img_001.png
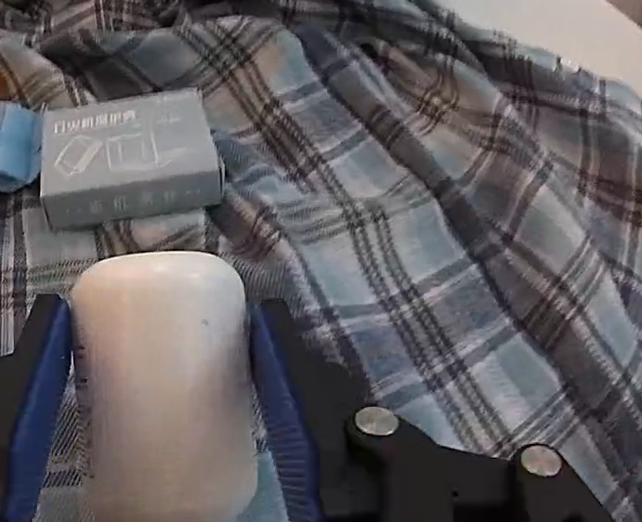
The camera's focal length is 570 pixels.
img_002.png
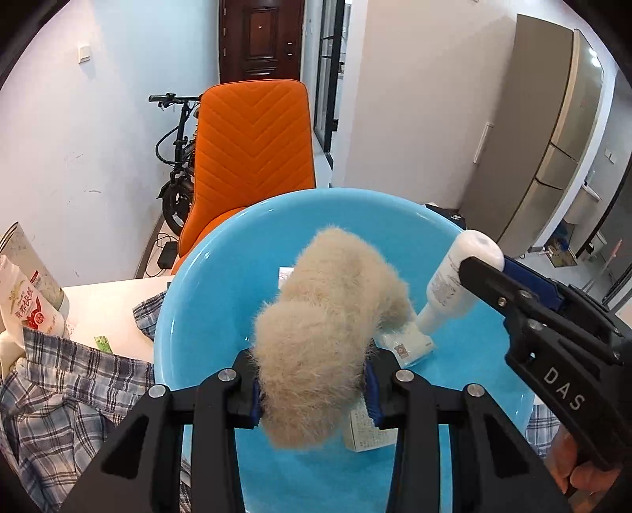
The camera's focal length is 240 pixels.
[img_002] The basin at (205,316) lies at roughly 17.2 cm from the camera.
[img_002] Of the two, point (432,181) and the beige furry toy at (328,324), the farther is point (432,181).
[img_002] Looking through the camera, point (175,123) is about 146.6 cm away.
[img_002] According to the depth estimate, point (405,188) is 146.2 cm from the camera.
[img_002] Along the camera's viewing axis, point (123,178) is 93.2 cm out.
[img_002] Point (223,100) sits 58.4 cm from the camera.
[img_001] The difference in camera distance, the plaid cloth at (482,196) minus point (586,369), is 4.4 cm.
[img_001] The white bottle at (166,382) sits 10.1 cm from the camera.
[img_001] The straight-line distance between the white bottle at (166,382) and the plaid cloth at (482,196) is 16.2 cm.
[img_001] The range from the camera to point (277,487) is 15.2 cm.
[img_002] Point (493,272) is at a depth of 10.1 cm.
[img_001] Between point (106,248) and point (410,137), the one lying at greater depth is point (410,137).
